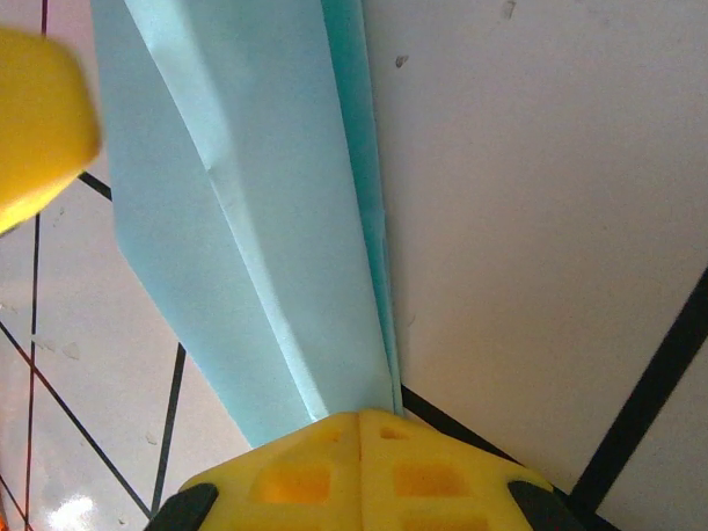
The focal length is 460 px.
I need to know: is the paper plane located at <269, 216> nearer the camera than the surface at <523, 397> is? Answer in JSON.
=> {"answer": false}
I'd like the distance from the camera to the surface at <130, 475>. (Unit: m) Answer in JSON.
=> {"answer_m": 0.161}
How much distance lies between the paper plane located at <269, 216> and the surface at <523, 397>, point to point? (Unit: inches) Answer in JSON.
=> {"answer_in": 2.4}
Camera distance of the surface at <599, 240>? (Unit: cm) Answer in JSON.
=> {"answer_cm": 6.5}
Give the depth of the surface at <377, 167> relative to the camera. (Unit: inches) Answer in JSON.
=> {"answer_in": 3.3}
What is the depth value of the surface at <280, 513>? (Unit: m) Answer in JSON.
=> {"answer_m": 0.058}
